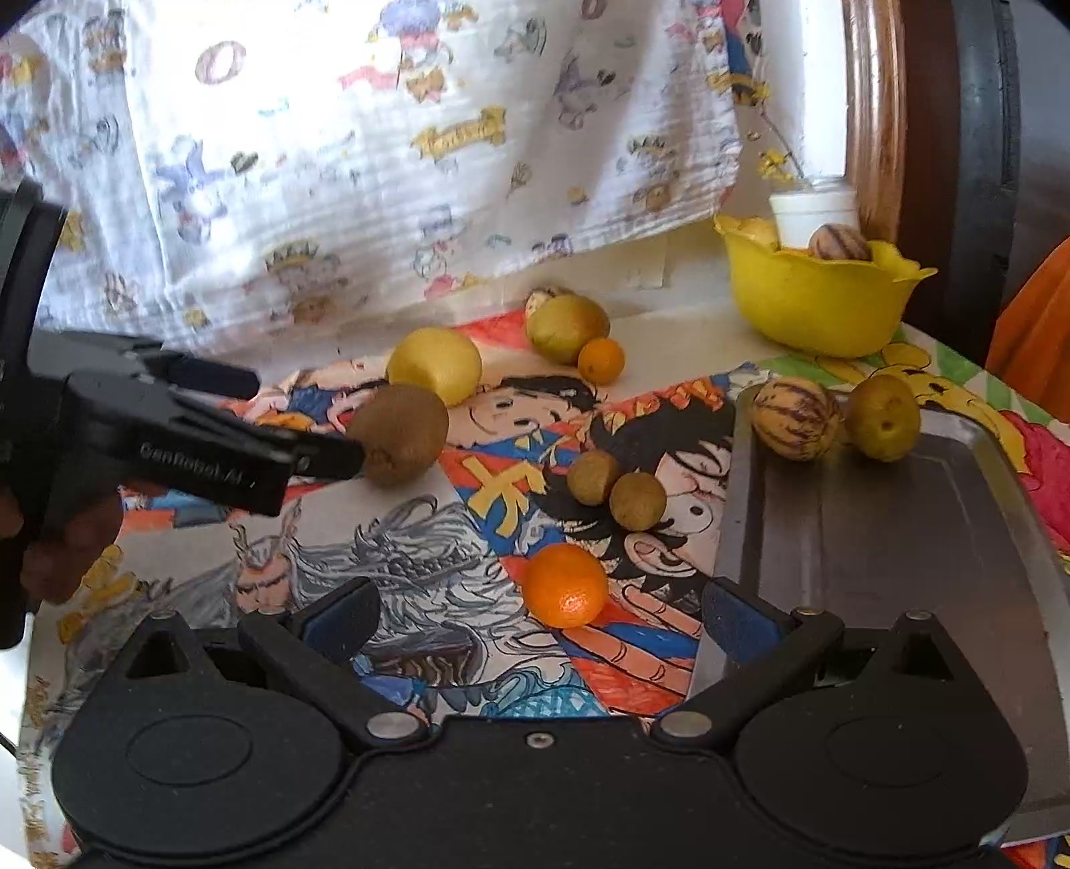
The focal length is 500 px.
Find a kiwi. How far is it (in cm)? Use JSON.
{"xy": [400, 435], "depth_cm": 23.8}
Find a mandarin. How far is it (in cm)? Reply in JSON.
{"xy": [566, 585], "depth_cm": 17.8}
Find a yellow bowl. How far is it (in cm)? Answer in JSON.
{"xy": [816, 307], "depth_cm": 34.3}
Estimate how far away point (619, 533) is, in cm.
23.0
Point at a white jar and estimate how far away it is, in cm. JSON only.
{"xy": [812, 210], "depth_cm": 32.6}
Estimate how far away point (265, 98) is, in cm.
20.7
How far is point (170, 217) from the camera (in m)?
0.22
